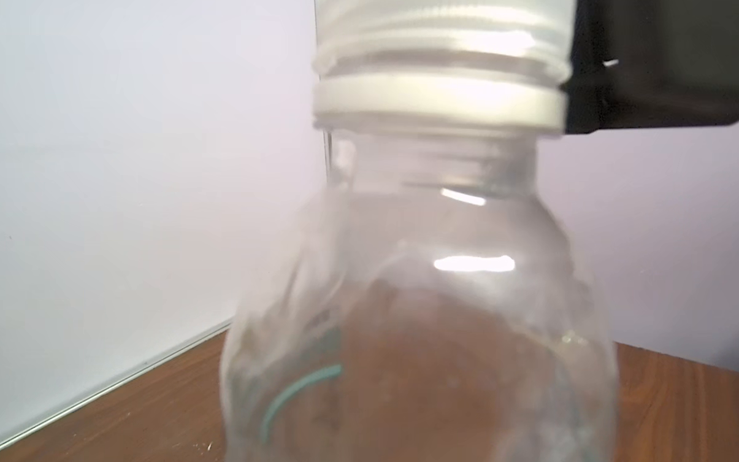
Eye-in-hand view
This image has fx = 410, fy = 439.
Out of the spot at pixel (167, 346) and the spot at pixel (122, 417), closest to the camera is the spot at pixel (122, 417).
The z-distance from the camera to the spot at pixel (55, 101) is 476 millimetres.
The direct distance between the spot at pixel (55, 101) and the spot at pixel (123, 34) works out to 109 millimetres.
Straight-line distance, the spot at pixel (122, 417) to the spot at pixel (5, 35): 399 millimetres.
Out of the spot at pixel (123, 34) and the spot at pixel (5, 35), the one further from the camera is the spot at pixel (123, 34).
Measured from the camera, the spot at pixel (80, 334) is 531 millimetres away.
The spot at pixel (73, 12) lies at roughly 477 millimetres from the camera.
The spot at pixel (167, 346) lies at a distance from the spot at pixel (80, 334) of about 120 millimetres.
